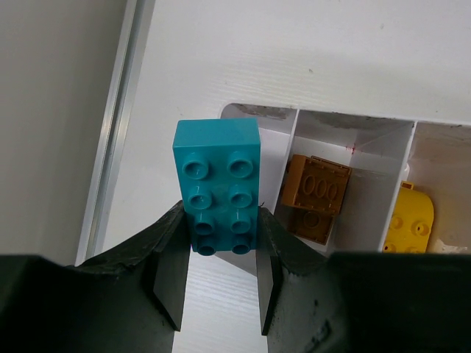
**Question:** Work out how far left or right the white divided plastic tray at (386, 151) is from the claw.
**Answer:** 82 millimetres to the right

**Question:** What is the Euclidean distance from the gripper fingertips to the teal lego at (216, 151)?
**Answer:** About 54 millimetres

**Question:** What distance along the pointing axis separates the jaws from the white divided plastic tray at (386, 151)?
**Answer:** About 21 millimetres

